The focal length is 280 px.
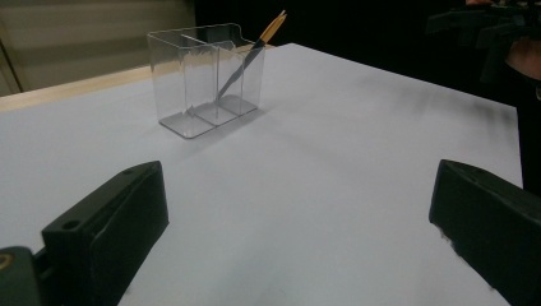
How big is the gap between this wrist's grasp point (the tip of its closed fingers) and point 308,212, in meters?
0.135

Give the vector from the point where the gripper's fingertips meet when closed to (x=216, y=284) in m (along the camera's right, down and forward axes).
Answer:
(-0.045, 0.078, 0.065)

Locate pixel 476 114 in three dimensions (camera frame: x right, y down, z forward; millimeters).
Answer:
(349, -66, 466)

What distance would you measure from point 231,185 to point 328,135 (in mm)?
154

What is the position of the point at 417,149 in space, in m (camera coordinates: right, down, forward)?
(0.186, -0.004, 0.349)

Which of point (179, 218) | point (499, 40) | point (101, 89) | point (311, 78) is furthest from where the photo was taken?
point (311, 78)

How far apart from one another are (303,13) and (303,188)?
98.0 centimetres

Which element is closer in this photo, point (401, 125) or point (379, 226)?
point (379, 226)

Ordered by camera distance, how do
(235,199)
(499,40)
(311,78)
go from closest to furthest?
1. (235,199)
2. (499,40)
3. (311,78)

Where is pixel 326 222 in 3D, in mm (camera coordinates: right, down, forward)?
(46, 58, 233)

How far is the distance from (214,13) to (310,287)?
4.426 ft

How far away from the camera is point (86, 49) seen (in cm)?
132.6

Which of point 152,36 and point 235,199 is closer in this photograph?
point 235,199

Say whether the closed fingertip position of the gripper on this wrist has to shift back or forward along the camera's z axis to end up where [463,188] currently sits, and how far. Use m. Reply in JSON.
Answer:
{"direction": "back", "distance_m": 0.044}

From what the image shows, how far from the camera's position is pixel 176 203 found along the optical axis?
0.232 meters

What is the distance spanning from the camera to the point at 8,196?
217 mm

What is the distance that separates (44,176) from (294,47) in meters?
0.582

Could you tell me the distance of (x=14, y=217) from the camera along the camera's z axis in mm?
202

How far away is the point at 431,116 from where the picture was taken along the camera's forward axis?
1.431 ft

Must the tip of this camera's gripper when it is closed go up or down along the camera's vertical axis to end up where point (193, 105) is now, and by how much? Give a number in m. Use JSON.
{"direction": "up", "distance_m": 0.058}

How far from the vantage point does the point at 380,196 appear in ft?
0.877

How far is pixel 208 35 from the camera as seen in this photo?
339 mm

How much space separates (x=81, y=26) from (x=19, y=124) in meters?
1.277

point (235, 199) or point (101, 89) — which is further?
point (101, 89)

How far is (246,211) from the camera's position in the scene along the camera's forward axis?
0.233m

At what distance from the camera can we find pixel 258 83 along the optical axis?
36.5 centimetres

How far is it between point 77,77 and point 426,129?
1.551 metres
